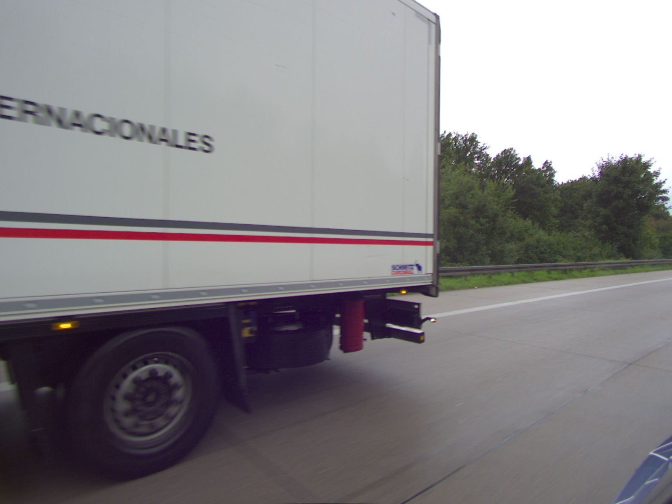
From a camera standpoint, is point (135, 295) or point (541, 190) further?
point (541, 190)

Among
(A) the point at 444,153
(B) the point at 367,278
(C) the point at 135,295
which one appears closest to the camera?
(C) the point at 135,295

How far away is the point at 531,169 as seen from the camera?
73.8 metres

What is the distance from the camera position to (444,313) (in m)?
9.39

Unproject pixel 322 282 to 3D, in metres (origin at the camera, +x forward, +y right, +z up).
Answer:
(3.41, -0.11, -0.24)

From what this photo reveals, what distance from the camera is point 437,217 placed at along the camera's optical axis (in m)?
24.7

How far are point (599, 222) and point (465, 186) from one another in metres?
18.6

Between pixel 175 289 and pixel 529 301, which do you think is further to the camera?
pixel 529 301

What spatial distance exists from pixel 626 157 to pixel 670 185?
15.7 ft

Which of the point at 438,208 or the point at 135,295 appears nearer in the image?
the point at 135,295

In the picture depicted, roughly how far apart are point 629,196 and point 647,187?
2077 mm

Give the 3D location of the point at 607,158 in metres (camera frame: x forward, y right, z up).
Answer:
(41.83, 26.96, 8.91)

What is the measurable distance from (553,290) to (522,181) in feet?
209

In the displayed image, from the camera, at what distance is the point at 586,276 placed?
2266 cm

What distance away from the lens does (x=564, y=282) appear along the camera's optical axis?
18.3 m

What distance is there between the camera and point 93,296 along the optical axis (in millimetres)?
2292

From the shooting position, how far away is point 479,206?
26.6 metres

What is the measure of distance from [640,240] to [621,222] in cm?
273

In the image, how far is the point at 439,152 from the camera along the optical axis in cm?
470

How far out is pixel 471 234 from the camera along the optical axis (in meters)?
25.9

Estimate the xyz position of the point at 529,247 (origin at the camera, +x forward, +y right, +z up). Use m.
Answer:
(29.94, 13.79, 0.33)

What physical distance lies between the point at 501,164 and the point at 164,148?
80958mm

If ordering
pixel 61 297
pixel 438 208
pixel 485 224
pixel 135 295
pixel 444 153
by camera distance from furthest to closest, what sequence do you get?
pixel 485 224 > pixel 438 208 > pixel 444 153 > pixel 135 295 > pixel 61 297
